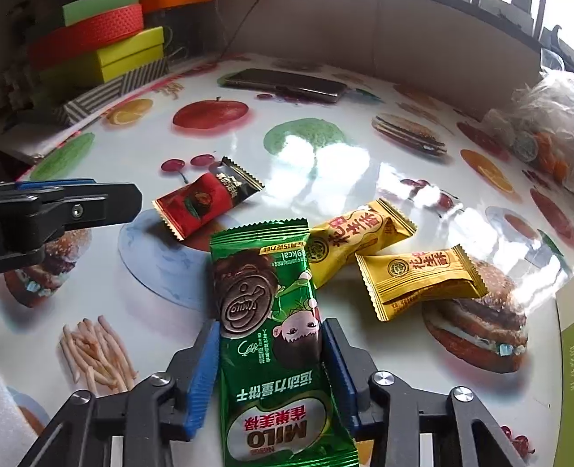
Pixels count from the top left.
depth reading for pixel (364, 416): 0.062 meters
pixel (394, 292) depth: 0.128 meters
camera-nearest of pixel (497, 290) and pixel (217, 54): pixel (497, 290)
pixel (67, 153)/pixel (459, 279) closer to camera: pixel (459, 279)
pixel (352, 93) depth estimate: 0.351 meters
